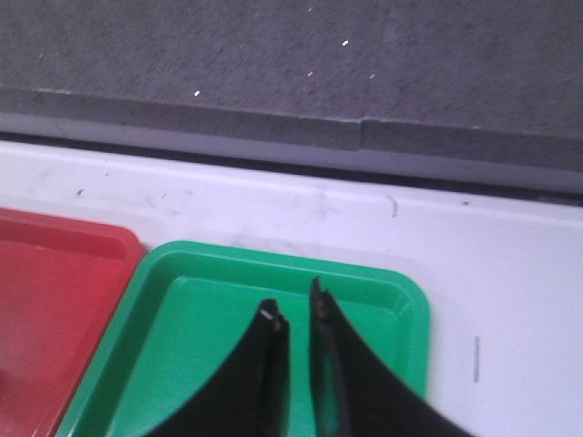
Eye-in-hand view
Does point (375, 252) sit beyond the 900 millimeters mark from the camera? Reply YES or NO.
NO

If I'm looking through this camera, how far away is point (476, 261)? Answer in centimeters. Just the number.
41.4

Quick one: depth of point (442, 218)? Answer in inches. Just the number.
17.5

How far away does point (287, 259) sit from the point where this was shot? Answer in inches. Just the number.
15.6

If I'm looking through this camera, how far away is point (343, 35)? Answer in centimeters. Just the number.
48.5

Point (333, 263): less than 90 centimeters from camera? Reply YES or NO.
YES

